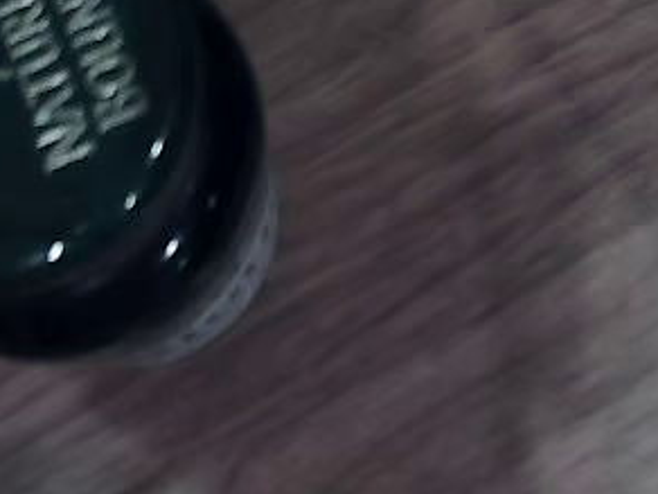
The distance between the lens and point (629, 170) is 8 inches.
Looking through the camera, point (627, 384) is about 8 inches away.
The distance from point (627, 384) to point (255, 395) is 3 inches.
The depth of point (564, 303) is 8 inches.
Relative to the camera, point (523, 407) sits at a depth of 8 inches.
